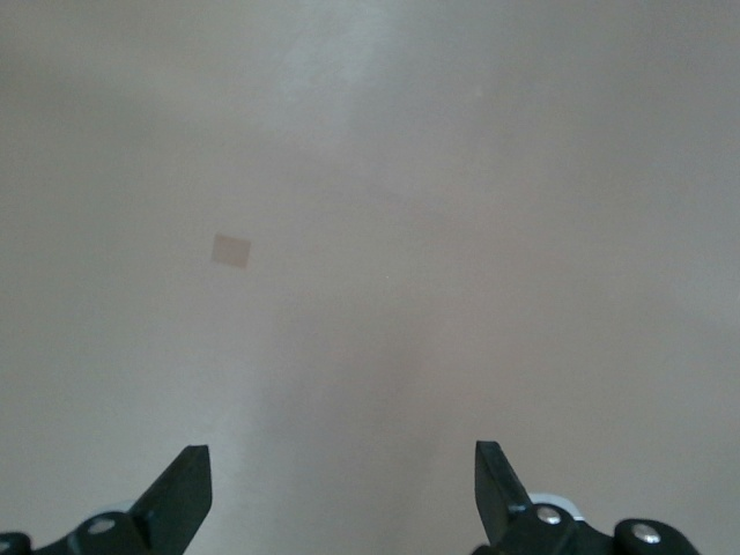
Let me know whether pixel (656, 501) is farther from the camera than 900 millimeters. Answer in JSON.
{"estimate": false}

Let me know whether pixel (498, 206) is farther from the camera than 800 millimeters. Answer in JSON.
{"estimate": false}

Let me know whether pixel (494, 74) is farther from the camera than 700 millimeters. Answer in JSON.
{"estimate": false}

Let me know whether pixel (519, 500) is farther from the camera than 50 millimeters. Answer in JSON.
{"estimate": true}

Let me know whether pixel (191, 142) is farther from the camera than 700 millimeters. Answer in JSON.
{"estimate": false}

